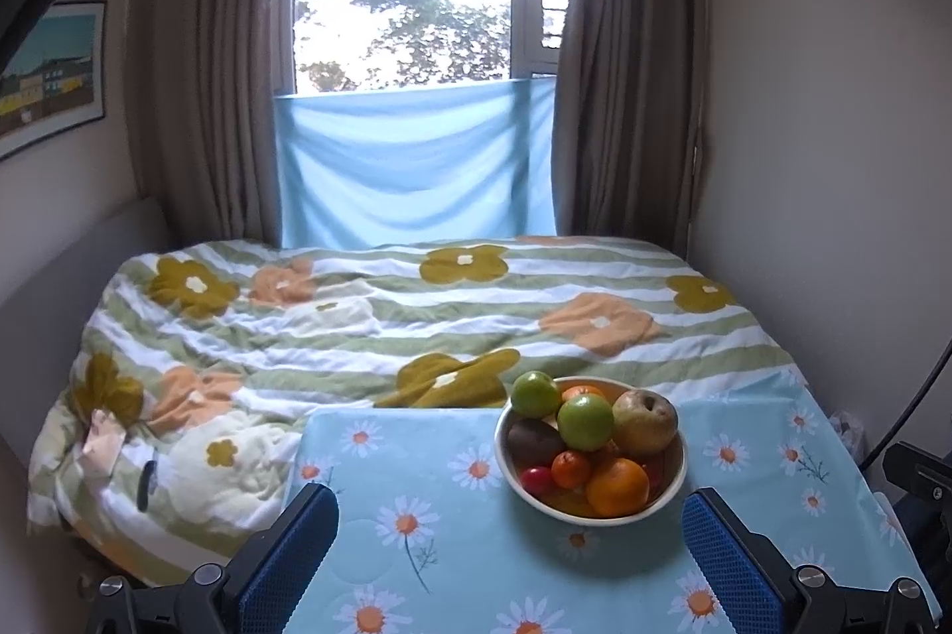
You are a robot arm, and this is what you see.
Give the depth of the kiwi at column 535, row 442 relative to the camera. 39.0 cm.
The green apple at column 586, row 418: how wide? 5.2 cm.
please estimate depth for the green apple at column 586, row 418 36.7 cm.
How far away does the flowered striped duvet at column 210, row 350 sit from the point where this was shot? 83.7 cm.
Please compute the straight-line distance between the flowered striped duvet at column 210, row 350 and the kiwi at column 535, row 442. 91.9 cm.
